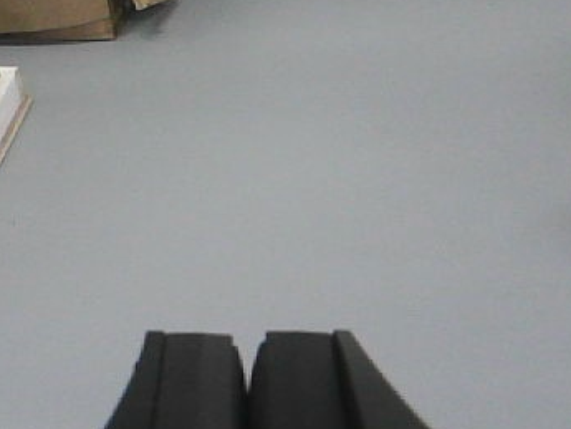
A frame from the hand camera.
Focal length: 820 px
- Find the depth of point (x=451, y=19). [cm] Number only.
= 221
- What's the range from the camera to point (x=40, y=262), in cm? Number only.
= 146
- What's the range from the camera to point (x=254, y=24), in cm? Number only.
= 219
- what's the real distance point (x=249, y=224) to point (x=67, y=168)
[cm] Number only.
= 42
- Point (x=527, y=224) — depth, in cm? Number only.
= 156
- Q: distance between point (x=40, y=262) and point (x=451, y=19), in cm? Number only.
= 131
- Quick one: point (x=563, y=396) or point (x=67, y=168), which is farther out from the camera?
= point (x=67, y=168)
